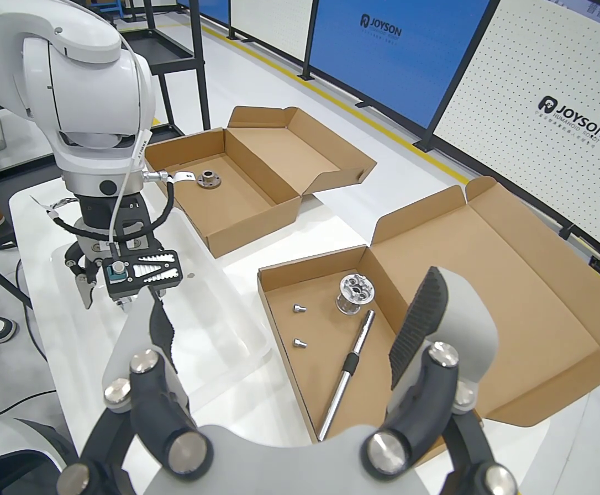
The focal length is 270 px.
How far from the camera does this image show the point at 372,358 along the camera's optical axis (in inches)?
16.34

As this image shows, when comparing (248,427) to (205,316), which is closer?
(248,427)

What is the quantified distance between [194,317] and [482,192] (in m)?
0.555

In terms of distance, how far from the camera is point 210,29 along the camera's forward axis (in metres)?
3.111

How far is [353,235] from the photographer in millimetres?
584

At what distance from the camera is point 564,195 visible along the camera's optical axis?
151.3 cm

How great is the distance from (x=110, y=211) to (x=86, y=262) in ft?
0.309

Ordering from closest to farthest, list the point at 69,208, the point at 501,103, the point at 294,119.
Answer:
the point at 69,208
the point at 294,119
the point at 501,103

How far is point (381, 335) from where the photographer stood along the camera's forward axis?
1.445 feet

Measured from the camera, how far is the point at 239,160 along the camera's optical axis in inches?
26.73

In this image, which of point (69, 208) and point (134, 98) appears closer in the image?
point (134, 98)

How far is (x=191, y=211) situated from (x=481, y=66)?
1.940 m

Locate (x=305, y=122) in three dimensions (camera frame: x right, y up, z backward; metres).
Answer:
(0.012, 0.346, -0.755)

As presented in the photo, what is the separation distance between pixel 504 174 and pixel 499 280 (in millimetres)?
1744

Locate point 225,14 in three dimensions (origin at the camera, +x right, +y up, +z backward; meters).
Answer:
(-0.823, 2.535, -2.833)

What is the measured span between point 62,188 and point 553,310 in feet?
3.087

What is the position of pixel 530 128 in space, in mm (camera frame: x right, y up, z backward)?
(1378, 706, -1511)

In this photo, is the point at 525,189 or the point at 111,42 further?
the point at 525,189

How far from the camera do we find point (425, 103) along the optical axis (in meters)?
1.856

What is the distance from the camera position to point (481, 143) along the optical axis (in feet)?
5.675

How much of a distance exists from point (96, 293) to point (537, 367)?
2.193 ft

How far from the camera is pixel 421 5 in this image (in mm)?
1601

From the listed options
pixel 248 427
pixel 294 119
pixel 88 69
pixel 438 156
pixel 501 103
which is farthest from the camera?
pixel 438 156
